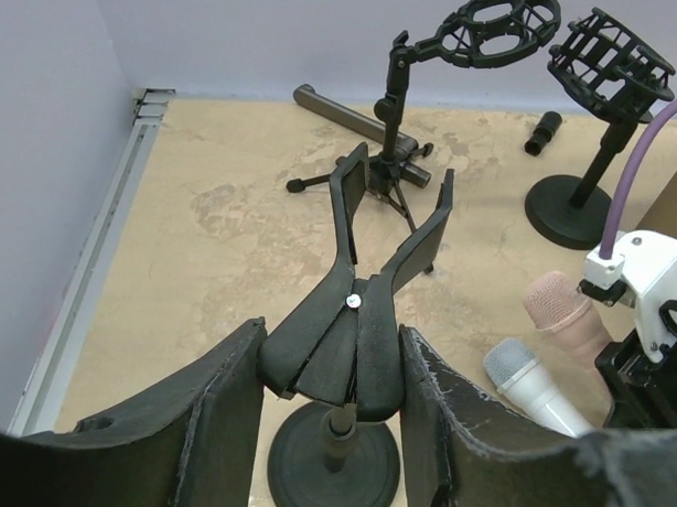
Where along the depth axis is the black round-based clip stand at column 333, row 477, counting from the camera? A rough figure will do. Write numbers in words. Thirty-eight centimetres.
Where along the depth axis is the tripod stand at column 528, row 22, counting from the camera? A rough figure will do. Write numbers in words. Forty-one centimetres.
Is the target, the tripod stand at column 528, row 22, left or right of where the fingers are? Right.
